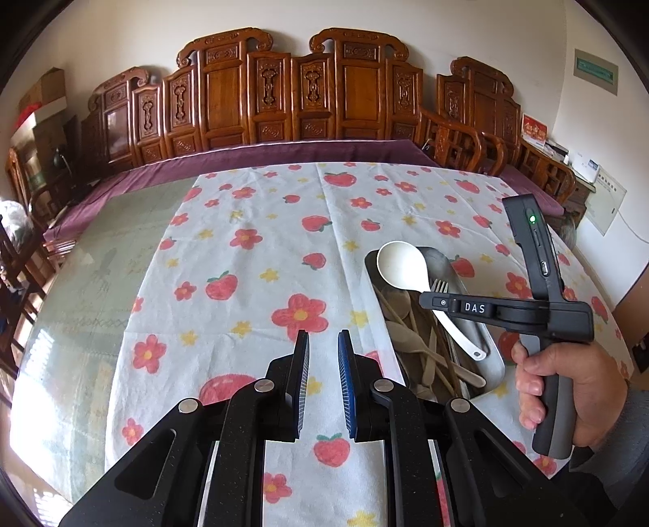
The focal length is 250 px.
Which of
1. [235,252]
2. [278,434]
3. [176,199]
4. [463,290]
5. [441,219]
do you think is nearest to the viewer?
[278,434]

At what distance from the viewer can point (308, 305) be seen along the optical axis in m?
0.320

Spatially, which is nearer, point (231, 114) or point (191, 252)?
point (191, 252)

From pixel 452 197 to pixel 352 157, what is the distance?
53.0 cm

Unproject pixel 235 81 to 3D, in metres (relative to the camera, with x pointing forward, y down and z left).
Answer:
(0.906, -0.969, 0.442)

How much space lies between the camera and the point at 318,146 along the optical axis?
3.397 feet

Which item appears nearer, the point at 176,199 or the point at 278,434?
the point at 278,434

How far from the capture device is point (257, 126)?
106.2 cm

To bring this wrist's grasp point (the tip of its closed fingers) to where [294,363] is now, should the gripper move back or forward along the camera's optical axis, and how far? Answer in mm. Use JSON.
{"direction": "back", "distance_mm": 35}

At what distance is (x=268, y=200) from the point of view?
494 mm

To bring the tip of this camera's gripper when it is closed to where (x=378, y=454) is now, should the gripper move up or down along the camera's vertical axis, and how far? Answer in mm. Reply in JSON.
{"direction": "down", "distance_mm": 142}

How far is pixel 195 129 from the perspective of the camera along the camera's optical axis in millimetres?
1010

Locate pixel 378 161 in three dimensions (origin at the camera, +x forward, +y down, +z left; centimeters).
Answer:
(92.4, -46.5, -22.2)

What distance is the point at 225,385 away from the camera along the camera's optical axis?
0.242 meters

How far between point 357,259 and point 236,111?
1.128 m

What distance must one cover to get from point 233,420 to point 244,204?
0.483m

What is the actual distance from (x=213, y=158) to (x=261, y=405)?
1184mm

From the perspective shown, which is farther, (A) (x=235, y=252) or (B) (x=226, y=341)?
(A) (x=235, y=252)

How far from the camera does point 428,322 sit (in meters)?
0.295

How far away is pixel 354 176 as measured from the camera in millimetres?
577

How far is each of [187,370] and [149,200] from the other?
0.520m

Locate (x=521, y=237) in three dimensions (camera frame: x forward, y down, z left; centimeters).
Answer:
(13.7, -2.8, -14.3)

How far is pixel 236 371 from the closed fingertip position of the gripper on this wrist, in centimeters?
17.4

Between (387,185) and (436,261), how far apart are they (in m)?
0.299

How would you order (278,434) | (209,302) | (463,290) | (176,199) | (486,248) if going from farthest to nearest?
(176,199), (486,248), (209,302), (463,290), (278,434)

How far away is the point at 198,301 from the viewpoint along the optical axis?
318 mm

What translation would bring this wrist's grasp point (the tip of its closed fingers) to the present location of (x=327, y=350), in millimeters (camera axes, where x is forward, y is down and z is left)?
(147, 51, -4)
